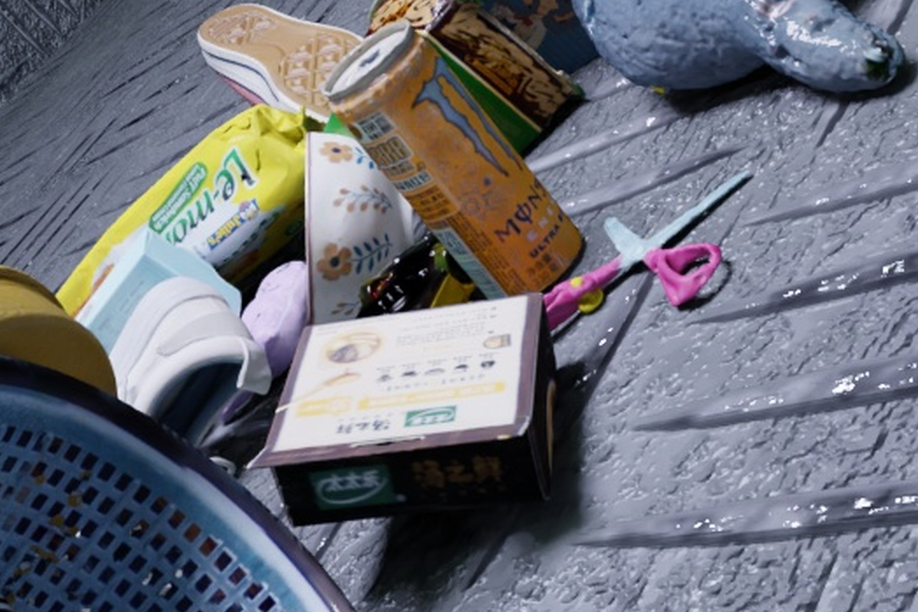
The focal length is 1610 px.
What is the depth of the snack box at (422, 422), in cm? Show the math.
Endpoints: (252, 463), (555, 430)
Actual span ≈ 13.0 cm
Span in pixels = √((555 - 252)² + (463 - 430)²) = 305 px
Distance from the camera = focal length × actual span / span in pixels = 1610 × 13.0 / 305 = 68.6 cm
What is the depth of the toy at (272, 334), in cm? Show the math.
Endpoints: (296, 260), (230, 420)
Actual span ≈ 10.6 cm
Span in pixels = √((296 - 230)² + (420 - 260)²) = 173 px
Distance from the camera = focal length × actual span / span in pixels = 1610 × 10.6 / 173 = 98.6 cm
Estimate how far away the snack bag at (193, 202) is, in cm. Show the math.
Endpoints: (72, 315), (301, 115)
Actual span ≈ 20.8 cm
Span in pixels = √((301 - 72)² + (315 - 115)²) = 304 px
Distance from the camera = focal length × actual span / span in pixels = 1610 × 20.8 / 304 = 110.2 cm
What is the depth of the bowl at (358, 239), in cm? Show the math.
Endpoints: (337, 132), (337, 321)
Actual span ≈ 11.0 cm
Span in pixels = 321 - 132 = 189 px
Distance from the camera = focal length × actual span / span in pixels = 1610 × 11.0 / 189 = 93.7 cm
